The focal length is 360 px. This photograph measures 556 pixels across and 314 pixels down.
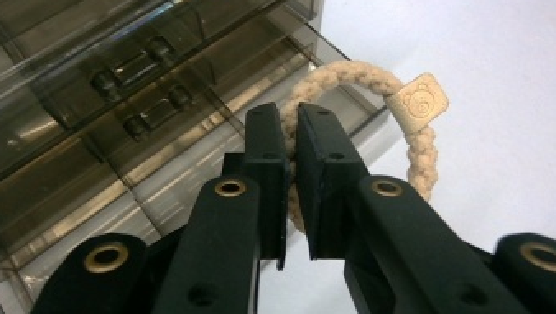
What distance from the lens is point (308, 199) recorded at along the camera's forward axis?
87 mm

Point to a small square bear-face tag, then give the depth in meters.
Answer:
(418,104), 0.107 meters

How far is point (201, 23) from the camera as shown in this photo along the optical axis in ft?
0.511

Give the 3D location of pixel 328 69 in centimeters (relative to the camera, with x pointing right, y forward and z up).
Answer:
(1.5, 10.5, 2.6)

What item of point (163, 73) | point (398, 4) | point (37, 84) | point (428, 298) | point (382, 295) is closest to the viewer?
point (428, 298)

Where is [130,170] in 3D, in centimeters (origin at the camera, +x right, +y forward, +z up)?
(-8.7, 20.8, -0.8)

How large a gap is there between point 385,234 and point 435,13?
26.4 centimetres

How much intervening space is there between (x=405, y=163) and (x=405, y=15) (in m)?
0.125

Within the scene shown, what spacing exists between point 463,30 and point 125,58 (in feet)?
0.789

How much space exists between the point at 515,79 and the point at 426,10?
0.267 ft

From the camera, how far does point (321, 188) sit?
0.081 meters

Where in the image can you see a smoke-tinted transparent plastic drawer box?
[68, 43]

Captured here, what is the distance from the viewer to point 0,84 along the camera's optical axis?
0.386ft

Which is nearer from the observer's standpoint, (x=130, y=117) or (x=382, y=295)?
(x=382, y=295)

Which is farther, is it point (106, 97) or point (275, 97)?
point (275, 97)

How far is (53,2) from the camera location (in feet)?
0.611

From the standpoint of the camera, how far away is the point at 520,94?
9.49 inches

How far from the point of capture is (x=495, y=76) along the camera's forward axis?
24.8 centimetres

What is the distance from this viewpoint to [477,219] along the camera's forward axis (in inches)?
8.05
